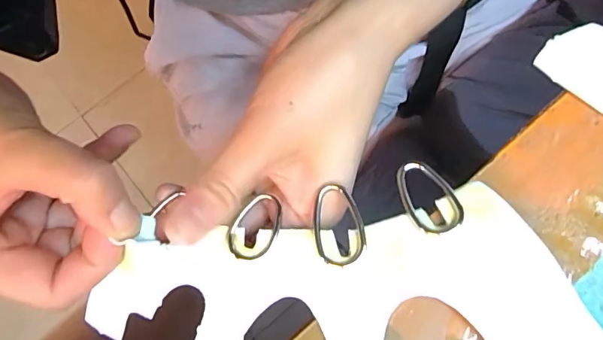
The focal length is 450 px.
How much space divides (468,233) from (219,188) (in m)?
0.097

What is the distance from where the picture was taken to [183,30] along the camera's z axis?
0.379 meters

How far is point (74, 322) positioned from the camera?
897 mm

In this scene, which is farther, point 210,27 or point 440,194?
point 210,27

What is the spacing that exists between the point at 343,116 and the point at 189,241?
0.076m

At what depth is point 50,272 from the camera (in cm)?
17.0

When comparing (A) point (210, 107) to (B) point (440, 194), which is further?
(A) point (210, 107)

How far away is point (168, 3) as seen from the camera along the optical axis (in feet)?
1.247

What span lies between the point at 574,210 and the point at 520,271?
0.038m

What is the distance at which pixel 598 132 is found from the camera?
0.614ft

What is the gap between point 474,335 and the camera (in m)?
0.168

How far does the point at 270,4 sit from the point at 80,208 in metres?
0.218

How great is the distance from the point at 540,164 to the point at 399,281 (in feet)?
0.250

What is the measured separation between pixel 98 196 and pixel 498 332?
0.153 metres

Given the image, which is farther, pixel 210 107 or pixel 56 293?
pixel 210 107

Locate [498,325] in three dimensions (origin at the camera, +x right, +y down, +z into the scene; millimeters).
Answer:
(72, 57, 167)

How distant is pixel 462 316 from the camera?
0.169 metres

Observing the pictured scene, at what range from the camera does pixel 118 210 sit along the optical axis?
16.9 centimetres

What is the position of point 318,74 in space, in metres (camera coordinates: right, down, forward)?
(0.006, -0.036, 0.171)

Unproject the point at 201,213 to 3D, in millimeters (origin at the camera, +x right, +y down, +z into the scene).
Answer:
(-37, 16, 168)

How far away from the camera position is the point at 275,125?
17.2cm
